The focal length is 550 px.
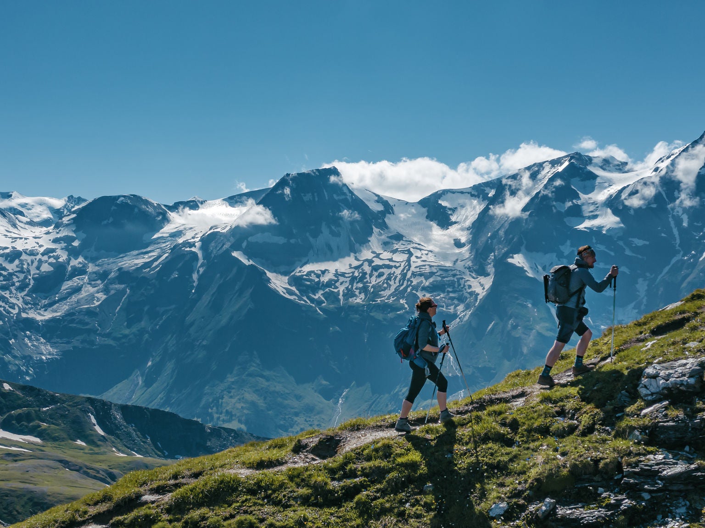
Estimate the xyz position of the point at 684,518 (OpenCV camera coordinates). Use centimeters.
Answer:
(724, 555, 1143)

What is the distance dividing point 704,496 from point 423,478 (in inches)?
271

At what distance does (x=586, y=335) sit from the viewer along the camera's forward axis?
63.5 feet

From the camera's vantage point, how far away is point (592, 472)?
1326 cm

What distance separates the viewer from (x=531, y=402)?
18.1 m

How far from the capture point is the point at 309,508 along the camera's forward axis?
15223mm

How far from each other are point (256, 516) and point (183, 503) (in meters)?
2.50

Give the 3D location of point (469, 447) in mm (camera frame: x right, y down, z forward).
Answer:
(3516, 5486, 16203)

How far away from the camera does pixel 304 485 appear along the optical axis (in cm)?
1620

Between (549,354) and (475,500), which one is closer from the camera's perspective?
(475,500)

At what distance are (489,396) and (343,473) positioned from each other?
6.47m

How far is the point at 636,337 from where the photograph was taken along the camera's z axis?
21.7 m

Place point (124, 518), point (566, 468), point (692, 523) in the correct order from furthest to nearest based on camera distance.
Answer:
point (124, 518), point (566, 468), point (692, 523)

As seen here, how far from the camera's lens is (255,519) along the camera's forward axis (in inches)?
593

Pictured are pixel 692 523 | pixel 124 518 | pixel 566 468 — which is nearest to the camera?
pixel 692 523

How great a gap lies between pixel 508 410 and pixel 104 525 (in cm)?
1263

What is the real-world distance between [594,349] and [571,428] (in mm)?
8716

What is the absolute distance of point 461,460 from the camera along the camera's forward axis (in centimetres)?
1557

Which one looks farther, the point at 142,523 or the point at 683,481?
the point at 142,523

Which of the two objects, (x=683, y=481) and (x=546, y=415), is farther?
(x=546, y=415)

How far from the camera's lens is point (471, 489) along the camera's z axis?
14411mm

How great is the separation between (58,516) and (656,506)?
16444mm

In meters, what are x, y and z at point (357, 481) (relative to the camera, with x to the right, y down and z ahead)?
(0.17, 6.25, 15.80)
